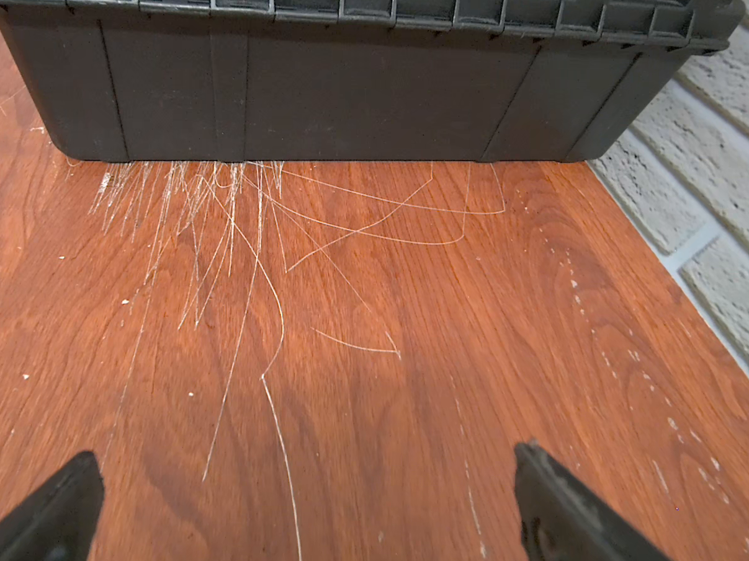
- the black toolbox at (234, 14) up/down from approach axis (gripper frame) (metres): up 0.088
- the black toolbox sideways correction (metres): left 0.037
